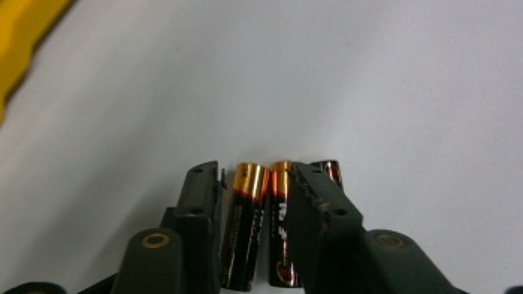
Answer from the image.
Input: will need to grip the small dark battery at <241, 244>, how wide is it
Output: 14 millimeters.
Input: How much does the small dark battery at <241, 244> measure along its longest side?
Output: 48 millimeters.
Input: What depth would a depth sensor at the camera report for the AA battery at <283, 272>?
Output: 126 millimeters.
